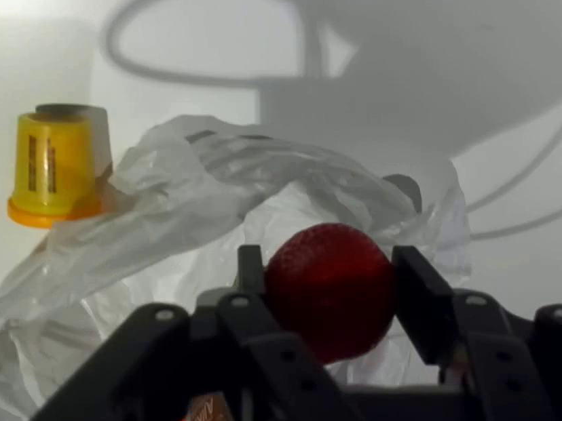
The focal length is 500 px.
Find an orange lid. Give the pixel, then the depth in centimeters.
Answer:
(53, 165), 24.9 centimeters

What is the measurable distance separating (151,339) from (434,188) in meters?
0.289

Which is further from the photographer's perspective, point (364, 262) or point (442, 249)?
point (442, 249)

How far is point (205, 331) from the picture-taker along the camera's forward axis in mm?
119

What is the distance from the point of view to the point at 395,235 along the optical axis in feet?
0.923

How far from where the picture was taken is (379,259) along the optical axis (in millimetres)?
154

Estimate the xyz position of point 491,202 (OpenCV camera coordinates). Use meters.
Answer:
(0.151, -0.006, 0.375)

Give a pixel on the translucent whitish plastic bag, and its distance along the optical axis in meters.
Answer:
(141, 236), 0.241 meters

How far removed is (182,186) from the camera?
24.7 centimetres

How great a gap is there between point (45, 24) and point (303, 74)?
14.6 cm

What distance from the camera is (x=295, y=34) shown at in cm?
28.6

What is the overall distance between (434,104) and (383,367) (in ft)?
0.591

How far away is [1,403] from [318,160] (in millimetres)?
212

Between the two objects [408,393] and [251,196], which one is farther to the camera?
[251,196]

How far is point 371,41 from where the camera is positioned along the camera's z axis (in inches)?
11.73

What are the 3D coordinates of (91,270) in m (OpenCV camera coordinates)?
(-0.091, 0.029, 0.232)

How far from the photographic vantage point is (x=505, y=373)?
0.095m

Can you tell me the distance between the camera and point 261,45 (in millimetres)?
284
